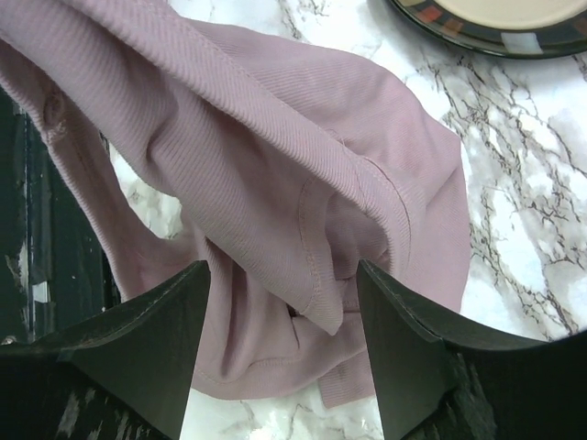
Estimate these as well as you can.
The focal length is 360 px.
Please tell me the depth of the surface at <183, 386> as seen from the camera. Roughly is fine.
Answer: 12 cm
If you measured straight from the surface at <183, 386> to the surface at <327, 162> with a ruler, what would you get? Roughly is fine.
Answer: 9 cm
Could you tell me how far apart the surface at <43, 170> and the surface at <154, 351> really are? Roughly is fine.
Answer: 28 cm
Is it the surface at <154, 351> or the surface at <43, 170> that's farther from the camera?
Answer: the surface at <43, 170>
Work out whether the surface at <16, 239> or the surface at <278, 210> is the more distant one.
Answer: the surface at <16, 239>
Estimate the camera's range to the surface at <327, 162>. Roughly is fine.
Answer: 14 cm
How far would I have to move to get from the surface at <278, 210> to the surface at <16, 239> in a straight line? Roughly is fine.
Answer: 25 cm
